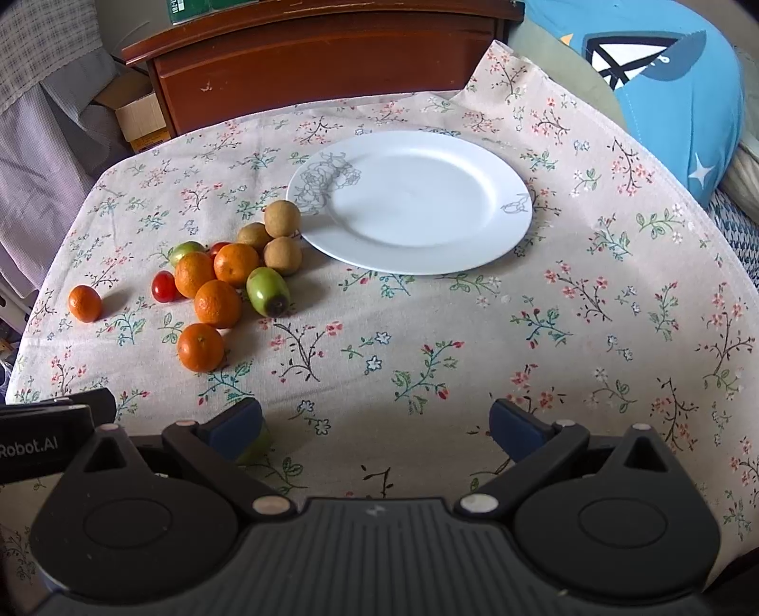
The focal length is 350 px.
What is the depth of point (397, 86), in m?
0.39
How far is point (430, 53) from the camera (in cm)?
35.3
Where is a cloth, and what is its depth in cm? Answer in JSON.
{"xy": [620, 315], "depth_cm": 21.7}
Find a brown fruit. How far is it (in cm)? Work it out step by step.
Location: (283, 255)
Endpoints: (263, 256), (301, 256)
Size in the image = 301 - 263 = 38 px
Physical size ≈ 2.6 cm
Depth = focal length * physical size / size in the image = 350 * 2.6 / 38 = 23.9 cm
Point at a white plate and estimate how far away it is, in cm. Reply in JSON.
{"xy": [393, 202], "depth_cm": 28.5}
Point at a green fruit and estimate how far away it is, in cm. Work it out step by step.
Location: (267, 289)
Endpoints: (256, 268), (280, 316)
Size in the image = sqrt((280 - 256)^2 + (316 - 268)^2) = 54 px
Physical size ≈ 3.5 cm
Depth = focal length * physical size / size in the image = 350 * 3.5 / 54 = 22.7 cm
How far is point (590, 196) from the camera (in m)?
0.28
